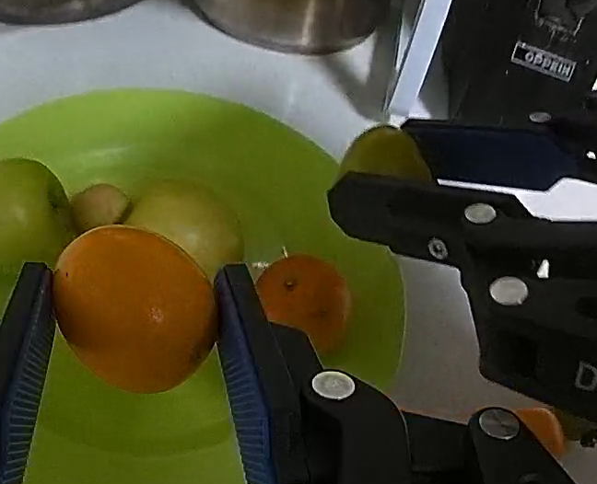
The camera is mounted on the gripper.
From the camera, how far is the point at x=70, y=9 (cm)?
~32.8 cm.
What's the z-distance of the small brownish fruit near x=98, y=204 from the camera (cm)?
~22.5 cm.
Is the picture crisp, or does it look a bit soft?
It looks a bit soft and grainy, though the main objects are still easy to make out.
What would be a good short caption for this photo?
Robot grippers handling fruit
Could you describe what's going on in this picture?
A black robotic gripper is holding an orange fruit over a round green plate that has several other fruits on it. A second black gripper reaches in from the right, with a yellowish-green object between its jaws. Shiny metal containers stand on the white surface behind the plate.
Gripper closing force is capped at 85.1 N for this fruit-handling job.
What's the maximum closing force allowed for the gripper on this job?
The gripper's closing force is capped at 85.1 N.
